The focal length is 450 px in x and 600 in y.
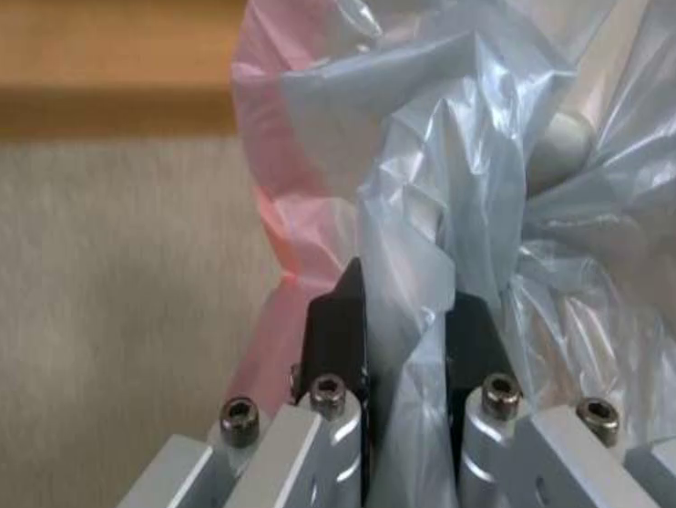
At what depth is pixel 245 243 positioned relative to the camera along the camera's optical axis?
0.428 metres

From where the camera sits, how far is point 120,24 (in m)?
0.398

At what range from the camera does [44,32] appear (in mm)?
375

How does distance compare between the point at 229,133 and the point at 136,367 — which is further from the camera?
the point at 229,133

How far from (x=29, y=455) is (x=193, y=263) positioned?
164 millimetres

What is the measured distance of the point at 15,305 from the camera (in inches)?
14.11

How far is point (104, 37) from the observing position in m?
0.388

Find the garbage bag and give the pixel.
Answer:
(457, 181)

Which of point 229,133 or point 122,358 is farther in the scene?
point 229,133

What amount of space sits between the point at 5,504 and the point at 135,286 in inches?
5.78

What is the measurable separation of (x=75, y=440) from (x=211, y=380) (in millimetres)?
105

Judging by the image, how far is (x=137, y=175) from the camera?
1.390 feet

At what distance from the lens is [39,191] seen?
39.5cm

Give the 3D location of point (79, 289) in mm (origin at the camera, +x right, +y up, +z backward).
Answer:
(-215, -22, -375)

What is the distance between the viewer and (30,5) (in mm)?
381

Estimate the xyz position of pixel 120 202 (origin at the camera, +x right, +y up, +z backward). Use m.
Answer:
(-0.196, 0.034, -0.410)
